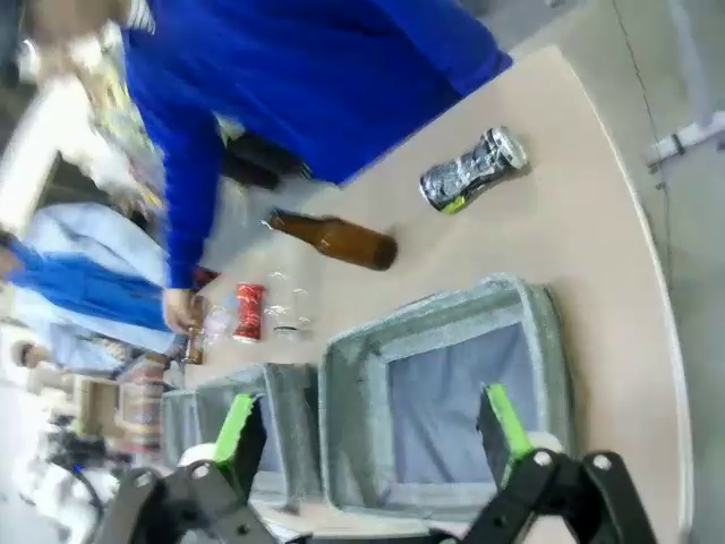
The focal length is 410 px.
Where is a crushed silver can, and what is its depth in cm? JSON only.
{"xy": [451, 184], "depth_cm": 47.4}
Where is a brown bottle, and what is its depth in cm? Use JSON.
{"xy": [343, 240], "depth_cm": 52.6}
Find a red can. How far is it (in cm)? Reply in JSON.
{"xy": [250, 294], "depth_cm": 85.2}
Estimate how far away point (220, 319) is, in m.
1.020
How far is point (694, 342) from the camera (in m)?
0.860
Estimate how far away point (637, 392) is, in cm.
30.4
